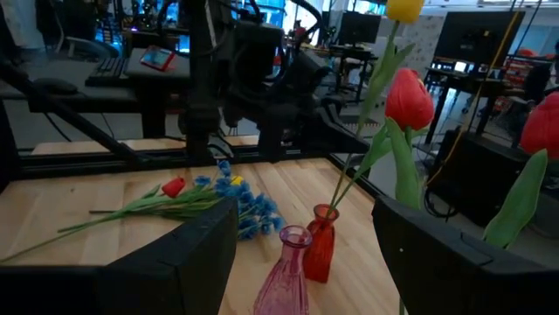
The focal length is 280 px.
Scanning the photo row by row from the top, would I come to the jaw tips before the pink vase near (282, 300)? Yes.
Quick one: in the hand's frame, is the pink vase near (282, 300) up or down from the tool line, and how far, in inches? Down 7.9 in.
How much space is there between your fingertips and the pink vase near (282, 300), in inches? 9.8 in.
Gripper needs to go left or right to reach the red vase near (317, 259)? Right.
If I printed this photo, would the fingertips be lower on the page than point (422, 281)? No.
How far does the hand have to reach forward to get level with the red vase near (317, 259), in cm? 23.5 cm.
